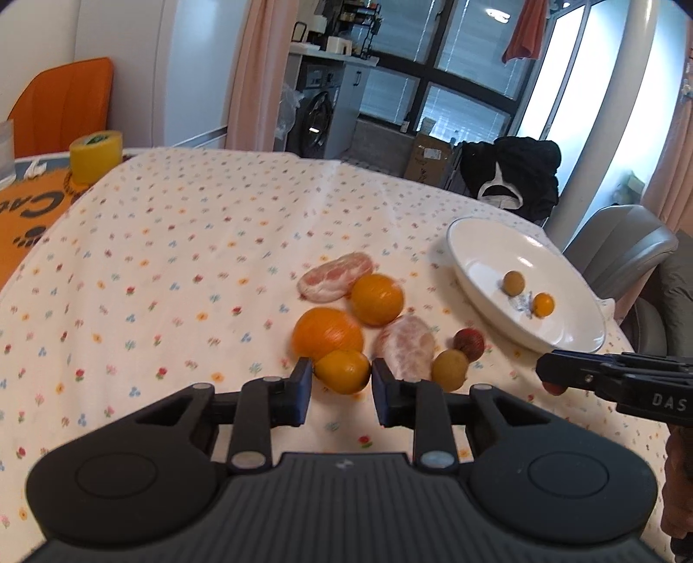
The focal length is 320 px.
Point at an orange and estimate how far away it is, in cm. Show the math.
Pixel: (323, 331)
Endpoints: (291, 340), (359, 324)
Size in pixels = sqrt((359 - 291)^2 + (340 - 324)^2) = 70 px
True size: about 4.1 cm
Distance from the camera = focal length * true size / size in pixels = 320 * 4.1 / 70 = 18.7 cm
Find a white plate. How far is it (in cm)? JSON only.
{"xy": [487, 249], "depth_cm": 34.6}
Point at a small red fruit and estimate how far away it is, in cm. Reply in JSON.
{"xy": [467, 341], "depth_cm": 22.5}
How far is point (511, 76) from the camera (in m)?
1.93
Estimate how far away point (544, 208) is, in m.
1.03
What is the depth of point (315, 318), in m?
0.18
